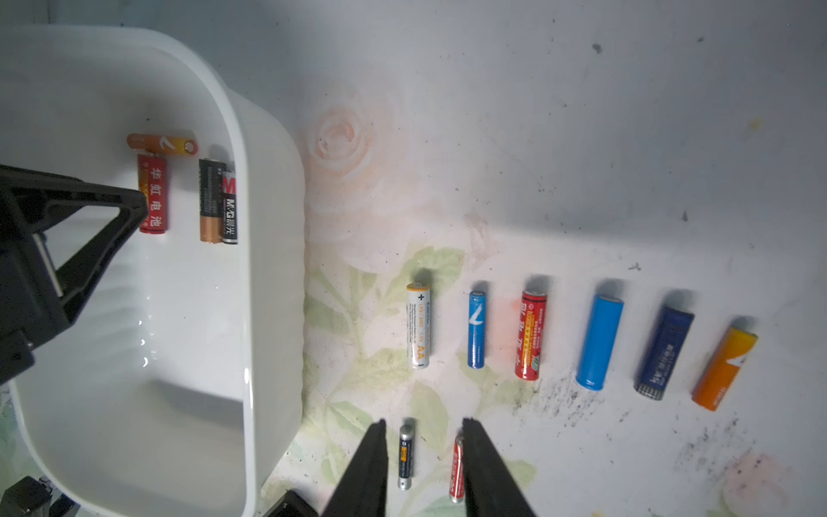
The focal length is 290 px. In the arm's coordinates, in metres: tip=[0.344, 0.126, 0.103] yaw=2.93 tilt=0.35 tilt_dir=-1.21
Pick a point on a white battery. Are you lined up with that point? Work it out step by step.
White battery: at (418, 289)
Where the gripper would land: (446, 326)
Gap right in the picture ≈ -0.016 m
Gap up in the picture ≈ 0.025 m
Picture right, in the arm's axes = (cos(yaw), sin(yaw)) = (cos(2.93), sin(2.93)) = (-0.978, 0.210)
Picture up, in the arm's axes = (-sin(yaw), cos(yaw)) = (-0.210, -0.978)
Move = gap right * picture right + gap up * picture up = -0.016 * (-0.978, 0.210) + 0.025 * (-0.210, -0.978) = (0.010, -0.028) m
Goal = tip + move = (0.344, 0.126) + (0.010, -0.028) = (0.354, 0.098) m
Length of the move = sqrt(0.010^2 + (-0.028)^2) = 0.030 m
Lined up (within 0.02 m)? 0.030 >= 0.02, so no
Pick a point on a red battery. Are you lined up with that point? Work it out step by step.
Red battery: at (532, 307)
Where the gripper would land: (446, 326)
Gap right in the picture ≈ 0.048 m
Gap up in the picture ≈ 0.019 m
Picture right, in the arm's axes = (cos(yaw), sin(yaw)) = (cos(2.93), sin(2.93)) = (-0.978, 0.210)
Picture up, in the arm's axes = (-sin(yaw), cos(yaw)) = (-0.210, -0.978)
Move = gap right * picture right + gap up * picture up = 0.048 * (-0.978, 0.210) + 0.019 * (-0.210, -0.978) = (-0.051, -0.009) m
Goal = tip + move = (0.344, 0.126) + (-0.051, -0.009) = (0.293, 0.117) m
Length of the move = sqrt((-0.051)^2 + (-0.009)^2) = 0.052 m
Lined up (within 0.02 m)? 0.052 >= 0.02, so no
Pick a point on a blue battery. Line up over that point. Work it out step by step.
Blue battery: at (607, 307)
Where the gripper would land: (446, 326)
Gap right in the picture ≈ 0.086 m
Gap up in the picture ≈ 0.020 m
Picture right, in the arm's axes = (cos(yaw), sin(yaw)) = (cos(2.93), sin(2.93)) = (-0.978, 0.210)
Picture up, in the arm's axes = (-sin(yaw), cos(yaw)) = (-0.210, -0.978)
Move = gap right * picture right + gap up * picture up = 0.086 * (-0.978, 0.210) + 0.020 * (-0.210, -0.978) = (-0.088, -0.002) m
Goal = tip + move = (0.344, 0.126) + (-0.088, -0.002) = (0.256, 0.124) m
Length of the move = sqrt((-0.088)^2 + (-0.002)^2) = 0.088 m
Lined up to begin with (within 0.02 m)? 0.088 >= 0.02, so no
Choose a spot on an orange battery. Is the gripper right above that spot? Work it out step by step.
Orange battery: at (739, 341)
Where the gripper would land: (446, 326)
Gap right in the picture ≈ 0.151 m
Gap up in the picture ≈ 0.007 m, after correcting for the viewing angle (in raw pixels, the point is below the landing spot)
Picture right, in the arm's axes = (cos(yaw), sin(yaw)) = (cos(2.93), sin(2.93)) = (-0.978, 0.210)
Picture up, in the arm's axes = (-sin(yaw), cos(yaw)) = (-0.210, -0.978)
Move = gap right * picture right + gap up * picture up = 0.151 * (-0.978, 0.210) + 0.007 * (-0.210, -0.978) = (-0.149, 0.025) m
Goal = tip + move = (0.344, 0.126) + (-0.149, 0.025) = (0.195, 0.151) m
Length of the move = sqrt((-0.149)^2 + 0.025^2) = 0.151 m
Lined up (within 0.02 m)? 0.151 >= 0.02, so no
